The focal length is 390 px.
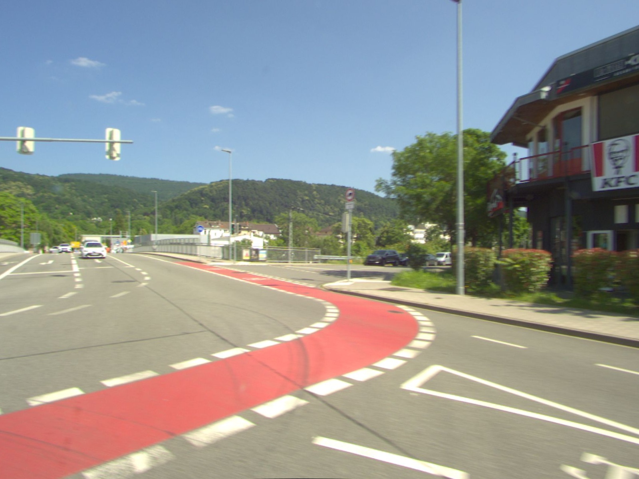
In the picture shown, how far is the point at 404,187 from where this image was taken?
23699 mm

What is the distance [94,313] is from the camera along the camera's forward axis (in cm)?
825

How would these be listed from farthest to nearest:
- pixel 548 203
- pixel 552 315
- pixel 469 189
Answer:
pixel 469 189 → pixel 548 203 → pixel 552 315

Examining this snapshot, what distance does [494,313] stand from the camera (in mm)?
9480

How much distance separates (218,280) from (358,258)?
1014 inches

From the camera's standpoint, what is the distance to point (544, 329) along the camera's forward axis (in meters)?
8.13

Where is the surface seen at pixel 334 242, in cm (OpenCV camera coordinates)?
(162, 32, 4438)

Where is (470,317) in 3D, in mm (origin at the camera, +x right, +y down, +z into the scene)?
(3612, 1794, 9547)

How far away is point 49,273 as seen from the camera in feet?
64.2

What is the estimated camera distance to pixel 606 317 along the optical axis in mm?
9024

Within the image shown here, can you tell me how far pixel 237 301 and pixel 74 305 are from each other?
4046mm

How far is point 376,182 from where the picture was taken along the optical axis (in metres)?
22.6

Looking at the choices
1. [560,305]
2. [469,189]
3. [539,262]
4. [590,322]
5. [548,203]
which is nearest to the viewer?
[590,322]

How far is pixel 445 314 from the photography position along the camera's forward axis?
995 centimetres

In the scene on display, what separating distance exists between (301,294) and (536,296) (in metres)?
6.97

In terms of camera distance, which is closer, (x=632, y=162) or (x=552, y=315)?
(x=552, y=315)

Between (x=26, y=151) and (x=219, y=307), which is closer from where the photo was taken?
(x=219, y=307)

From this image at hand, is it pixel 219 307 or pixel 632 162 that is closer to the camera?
pixel 219 307

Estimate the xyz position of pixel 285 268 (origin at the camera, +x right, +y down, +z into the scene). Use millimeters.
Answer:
(-2423, 1965, 27578)

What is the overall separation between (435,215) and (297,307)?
1318 cm

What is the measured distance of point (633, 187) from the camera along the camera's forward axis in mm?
12544

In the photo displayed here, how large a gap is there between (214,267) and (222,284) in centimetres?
1089

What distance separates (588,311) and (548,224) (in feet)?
27.1
